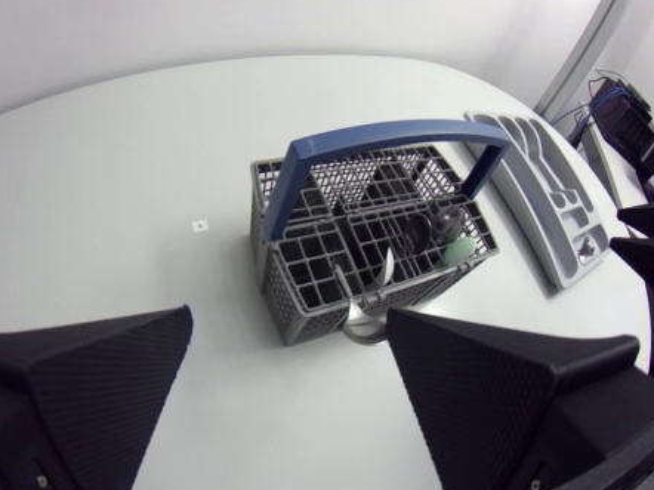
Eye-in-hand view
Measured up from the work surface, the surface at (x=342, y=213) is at 5 inches.
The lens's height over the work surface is 14 inches.
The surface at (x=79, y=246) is 0 inches above the work surface.
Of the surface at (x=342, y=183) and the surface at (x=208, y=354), the surface at (x=342, y=183) is higher.
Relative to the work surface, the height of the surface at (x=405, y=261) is 5 inches.
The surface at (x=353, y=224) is 5 inches above the work surface.
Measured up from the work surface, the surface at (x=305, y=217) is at 5 inches.
